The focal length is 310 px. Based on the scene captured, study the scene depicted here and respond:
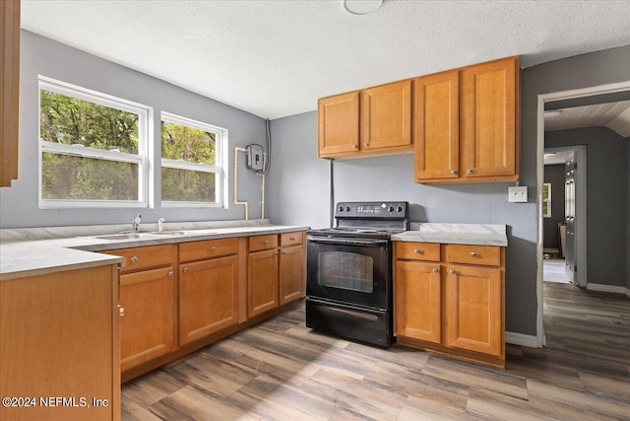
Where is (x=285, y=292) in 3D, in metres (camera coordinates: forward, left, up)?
(3.27, 0.31, -0.86)

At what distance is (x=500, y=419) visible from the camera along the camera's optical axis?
5.31 feet

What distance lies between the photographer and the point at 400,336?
2.49 m

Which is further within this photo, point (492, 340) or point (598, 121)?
point (598, 121)

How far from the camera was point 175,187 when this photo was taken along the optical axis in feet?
10.1

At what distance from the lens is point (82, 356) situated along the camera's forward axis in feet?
4.12

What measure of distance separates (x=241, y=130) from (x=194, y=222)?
1286mm

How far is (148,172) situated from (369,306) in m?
2.27

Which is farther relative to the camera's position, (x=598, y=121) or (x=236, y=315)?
(x=598, y=121)

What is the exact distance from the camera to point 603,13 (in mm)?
1853

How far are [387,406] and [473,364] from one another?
0.87 m

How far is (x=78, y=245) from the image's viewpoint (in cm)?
173

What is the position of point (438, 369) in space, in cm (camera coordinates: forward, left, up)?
(215, -86, -110)

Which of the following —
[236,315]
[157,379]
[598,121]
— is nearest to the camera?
[157,379]

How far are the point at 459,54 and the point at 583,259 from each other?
381 centimetres

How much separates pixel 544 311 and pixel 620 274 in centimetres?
173

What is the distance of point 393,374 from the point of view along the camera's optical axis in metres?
2.08

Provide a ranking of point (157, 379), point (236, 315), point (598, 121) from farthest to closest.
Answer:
point (598, 121)
point (236, 315)
point (157, 379)

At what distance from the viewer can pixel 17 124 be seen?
97 cm

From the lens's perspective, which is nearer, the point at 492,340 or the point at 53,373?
the point at 53,373

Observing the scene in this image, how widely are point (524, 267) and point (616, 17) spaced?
1.78m

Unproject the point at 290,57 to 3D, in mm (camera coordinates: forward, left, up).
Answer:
(2412, 188, 1191)

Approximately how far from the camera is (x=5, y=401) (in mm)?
1060
